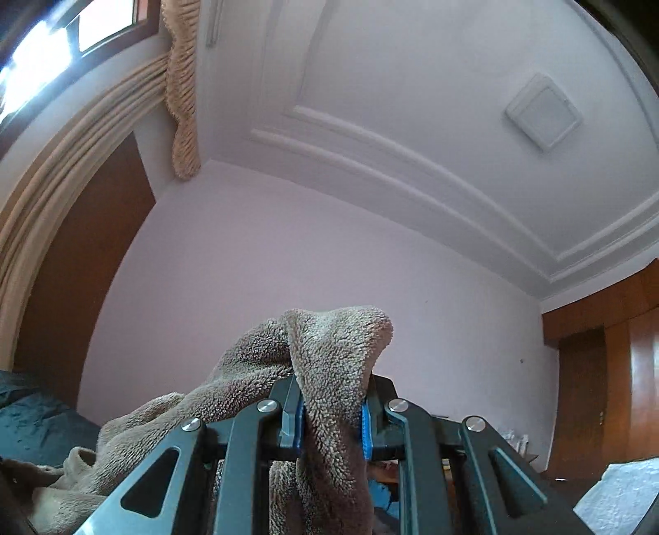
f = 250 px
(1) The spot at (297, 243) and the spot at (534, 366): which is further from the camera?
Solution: the spot at (534, 366)
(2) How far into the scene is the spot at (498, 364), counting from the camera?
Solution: around 244 cm
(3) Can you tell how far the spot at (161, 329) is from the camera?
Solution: around 141 cm
